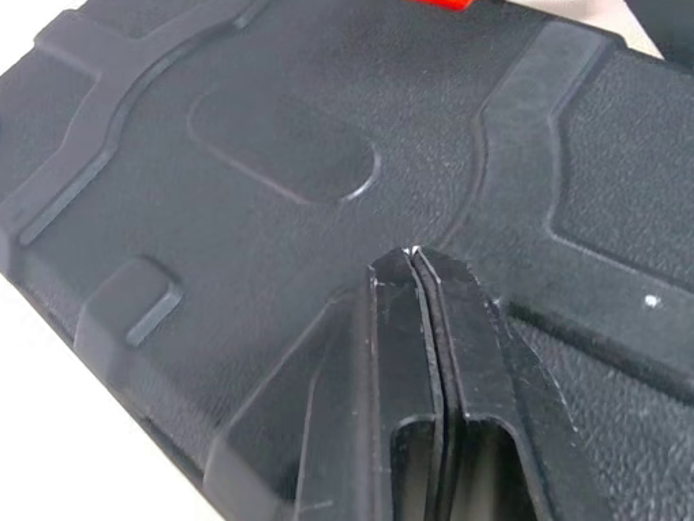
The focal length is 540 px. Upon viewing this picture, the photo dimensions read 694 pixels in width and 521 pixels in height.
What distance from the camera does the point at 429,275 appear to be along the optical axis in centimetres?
9.5

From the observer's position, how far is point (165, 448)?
0.12 meters

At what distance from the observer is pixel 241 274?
0.13 m

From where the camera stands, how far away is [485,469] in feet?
0.20

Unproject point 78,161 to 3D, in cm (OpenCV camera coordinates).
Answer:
(-8.4, -3.1, 17.0)

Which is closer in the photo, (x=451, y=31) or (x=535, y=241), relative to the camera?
(x=535, y=241)

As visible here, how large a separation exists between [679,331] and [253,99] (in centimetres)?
12.8

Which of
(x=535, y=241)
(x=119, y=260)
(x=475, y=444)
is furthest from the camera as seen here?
(x=119, y=260)

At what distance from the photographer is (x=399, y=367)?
0.214ft

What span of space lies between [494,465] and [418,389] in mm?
12

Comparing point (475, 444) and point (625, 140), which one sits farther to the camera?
point (625, 140)

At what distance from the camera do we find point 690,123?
0.12 m

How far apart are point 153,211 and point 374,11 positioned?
0.301 ft

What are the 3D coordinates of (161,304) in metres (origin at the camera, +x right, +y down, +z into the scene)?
(-0.045, 0.010, 0.133)

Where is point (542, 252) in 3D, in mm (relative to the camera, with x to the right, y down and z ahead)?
(41, -2, 110)

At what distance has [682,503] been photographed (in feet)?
0.28

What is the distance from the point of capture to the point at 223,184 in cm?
14.8

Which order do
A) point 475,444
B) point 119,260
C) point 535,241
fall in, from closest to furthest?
1. point 475,444
2. point 535,241
3. point 119,260

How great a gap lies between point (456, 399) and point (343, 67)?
4.79 inches

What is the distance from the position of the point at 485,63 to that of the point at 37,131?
15.0 centimetres

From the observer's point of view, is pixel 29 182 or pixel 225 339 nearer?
pixel 225 339

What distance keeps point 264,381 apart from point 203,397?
0.052ft

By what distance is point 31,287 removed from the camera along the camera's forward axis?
158 millimetres
